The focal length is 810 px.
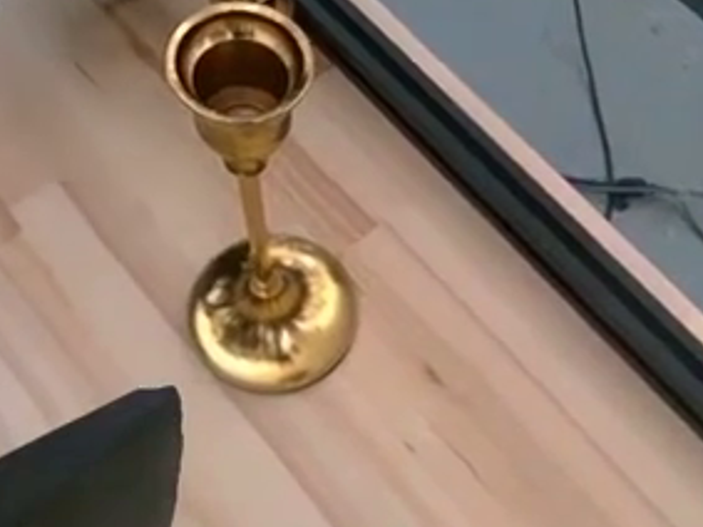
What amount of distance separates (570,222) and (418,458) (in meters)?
0.114

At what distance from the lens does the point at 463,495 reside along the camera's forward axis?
29.6cm

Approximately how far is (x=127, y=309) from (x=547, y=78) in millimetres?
1249

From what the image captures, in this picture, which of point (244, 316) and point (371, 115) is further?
point (371, 115)

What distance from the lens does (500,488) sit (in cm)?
29.7

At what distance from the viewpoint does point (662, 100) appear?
4.651 ft

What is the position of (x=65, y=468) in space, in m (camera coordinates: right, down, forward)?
(-0.027, 0.020, 0.079)

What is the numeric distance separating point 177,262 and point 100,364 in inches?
2.01

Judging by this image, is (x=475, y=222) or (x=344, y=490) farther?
(x=475, y=222)

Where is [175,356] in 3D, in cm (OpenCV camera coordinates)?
(-6.9, 3.7, 32.1)

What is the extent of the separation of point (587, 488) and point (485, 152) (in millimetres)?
143

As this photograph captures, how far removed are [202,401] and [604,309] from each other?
0.162m

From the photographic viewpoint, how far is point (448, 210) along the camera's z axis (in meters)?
0.348

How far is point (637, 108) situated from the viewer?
1.413 metres

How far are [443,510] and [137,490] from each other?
0.222 m

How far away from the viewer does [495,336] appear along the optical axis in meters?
0.323

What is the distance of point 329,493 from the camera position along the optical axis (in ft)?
0.977

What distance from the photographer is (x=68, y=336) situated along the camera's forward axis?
0.325m

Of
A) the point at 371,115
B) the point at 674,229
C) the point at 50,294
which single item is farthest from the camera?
the point at 674,229

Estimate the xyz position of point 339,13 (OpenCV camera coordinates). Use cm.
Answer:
(-0.5, -11.6, 37.5)

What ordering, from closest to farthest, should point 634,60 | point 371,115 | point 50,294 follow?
point 50,294
point 371,115
point 634,60

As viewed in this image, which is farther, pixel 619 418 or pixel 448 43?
pixel 448 43

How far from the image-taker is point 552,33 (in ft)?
4.873
